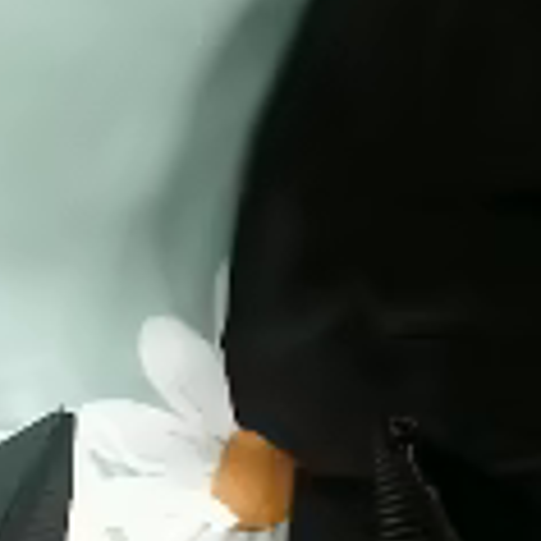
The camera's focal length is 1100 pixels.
> What depth does the camera see pixel 295,149 at?
A. 13 cm B. 36 cm C. 22 cm
C.
> Along the viewing direction, how far away is pixel 130,497?
A. 38 cm B. 23 cm
B.
> please estimate depth for pixel 130,135
A. 19 cm B. 11 cm
A.
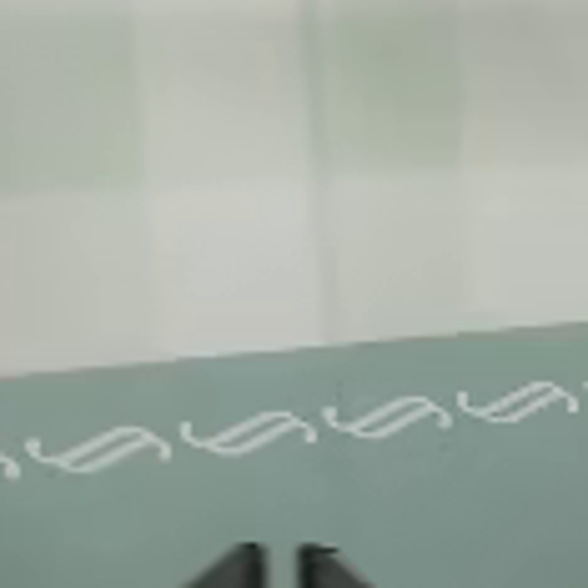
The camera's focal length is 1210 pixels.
> What depth does the camera see pixel 459,439 at?
A. 29 cm B. 62 cm
A.
> Along the viewing direction, how far away is pixel 233,278?
A. 14 cm B. 28 cm
B.
> please estimate depth for pixel 7,208
A. 41 cm B. 62 cm C. 27 cm
C.
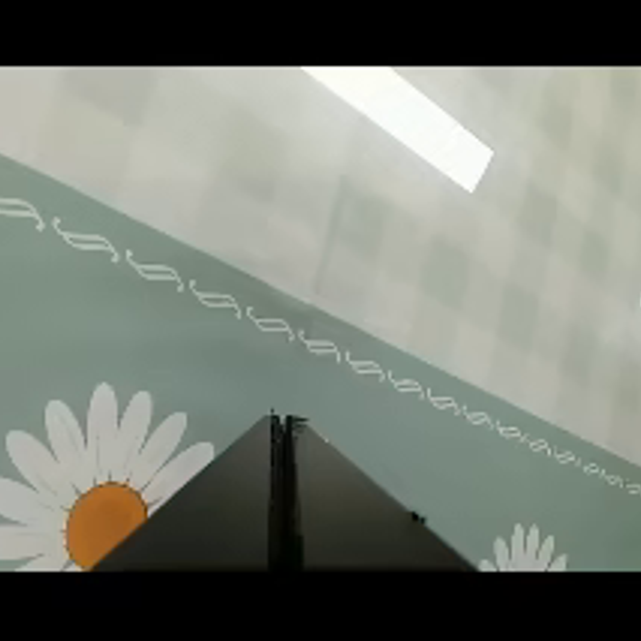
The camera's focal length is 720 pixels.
> What depth does the camera see pixel 260,133 at?
A. 23 cm B. 37 cm
B.
> Along the viewing direction, how far away is pixel 591,200?
A. 57 cm B. 30 cm C. 107 cm D. 16 cm
A.
> please estimate depth for pixel 476,552
A. 7 cm B. 13 cm C. 25 cm D. 46 cm
D.
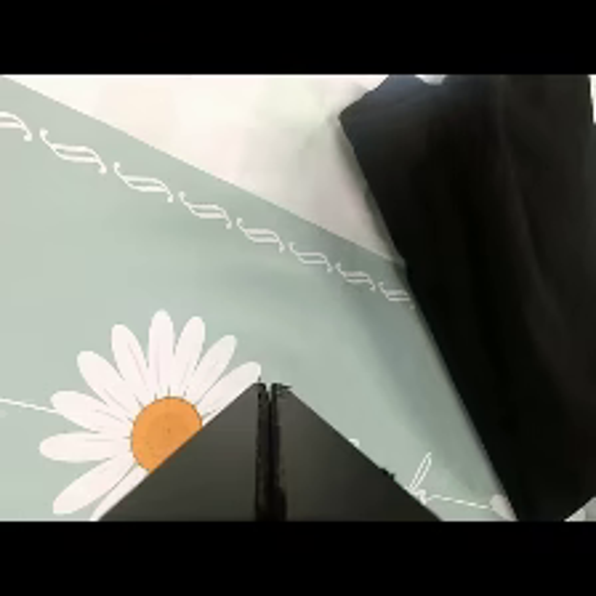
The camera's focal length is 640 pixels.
> What depth does the camera see pixel 75,469 at?
A. 28 cm B. 54 cm
A.
> Along the viewing direction, how far away is pixel 126,288?
A. 74 cm B. 47 cm C. 30 cm
C.
> please estimate depth for pixel 30,429
A. 27 cm B. 49 cm
A.
